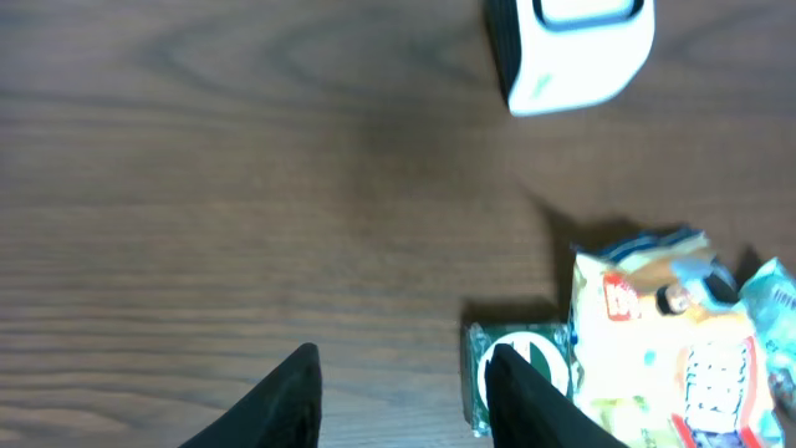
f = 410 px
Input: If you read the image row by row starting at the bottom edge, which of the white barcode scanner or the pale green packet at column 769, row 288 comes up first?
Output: the pale green packet
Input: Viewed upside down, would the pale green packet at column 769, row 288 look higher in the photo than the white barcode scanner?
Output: yes
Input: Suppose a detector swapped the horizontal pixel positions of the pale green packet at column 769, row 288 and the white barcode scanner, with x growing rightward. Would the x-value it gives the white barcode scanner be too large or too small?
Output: too large
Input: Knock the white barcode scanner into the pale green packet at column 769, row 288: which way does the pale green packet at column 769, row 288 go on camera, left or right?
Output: right
